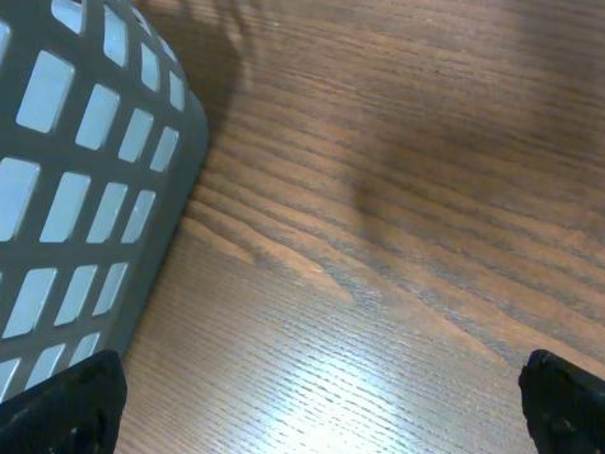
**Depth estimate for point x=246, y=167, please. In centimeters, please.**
Around 23.3 cm

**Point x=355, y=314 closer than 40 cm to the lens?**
Yep

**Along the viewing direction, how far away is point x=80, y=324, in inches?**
Around 6.9 in

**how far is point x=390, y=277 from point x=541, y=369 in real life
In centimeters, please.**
Around 12.4 cm

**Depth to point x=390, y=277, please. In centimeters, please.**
Around 20.6 cm

